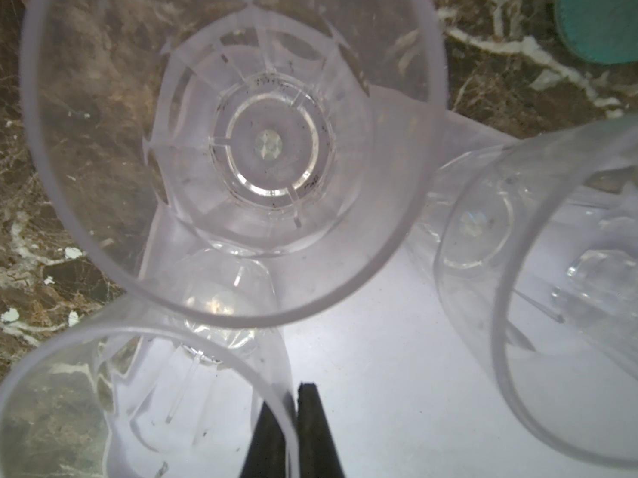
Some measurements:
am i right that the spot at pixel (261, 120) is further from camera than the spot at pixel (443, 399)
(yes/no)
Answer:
no
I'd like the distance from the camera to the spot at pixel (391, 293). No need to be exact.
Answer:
16 centimeters
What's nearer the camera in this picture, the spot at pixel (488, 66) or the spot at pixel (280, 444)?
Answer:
the spot at pixel (280, 444)
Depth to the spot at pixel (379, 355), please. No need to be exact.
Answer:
17 centimeters
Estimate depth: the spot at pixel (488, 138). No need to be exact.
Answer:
15 centimeters
